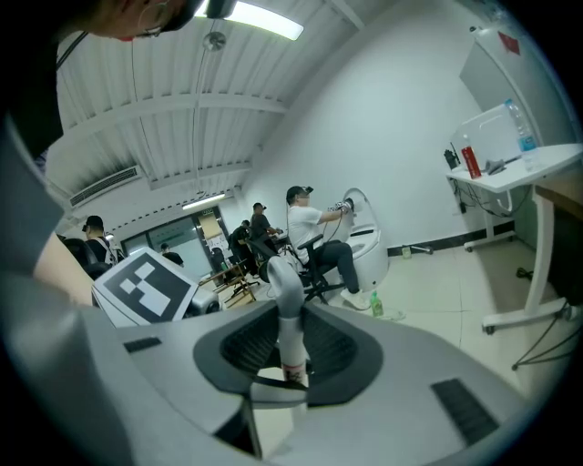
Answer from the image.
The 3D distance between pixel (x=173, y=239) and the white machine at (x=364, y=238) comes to 4.88 m.
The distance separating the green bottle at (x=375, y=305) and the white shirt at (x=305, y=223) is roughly 0.87 m.
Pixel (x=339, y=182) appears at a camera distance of 1.79 m.
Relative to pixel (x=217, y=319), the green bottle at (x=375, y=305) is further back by 0.77 m.
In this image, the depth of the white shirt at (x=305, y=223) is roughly 1.22 m.
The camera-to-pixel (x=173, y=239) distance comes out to 3.49 m.
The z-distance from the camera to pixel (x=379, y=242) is 1.25 m.
